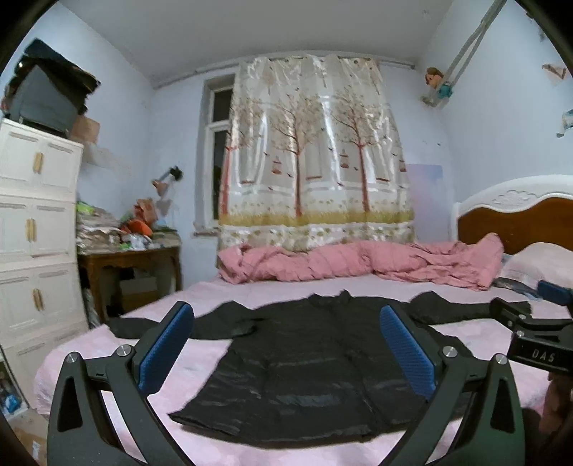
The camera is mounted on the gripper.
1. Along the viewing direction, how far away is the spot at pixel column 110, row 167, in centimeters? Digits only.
134.6
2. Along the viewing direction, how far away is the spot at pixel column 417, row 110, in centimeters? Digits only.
150.5
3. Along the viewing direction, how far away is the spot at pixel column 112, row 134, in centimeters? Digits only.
131.7
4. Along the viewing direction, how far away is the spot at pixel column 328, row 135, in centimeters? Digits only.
147.0
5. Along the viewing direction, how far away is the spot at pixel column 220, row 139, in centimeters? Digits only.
187.0
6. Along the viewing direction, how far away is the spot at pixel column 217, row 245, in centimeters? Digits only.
167.9
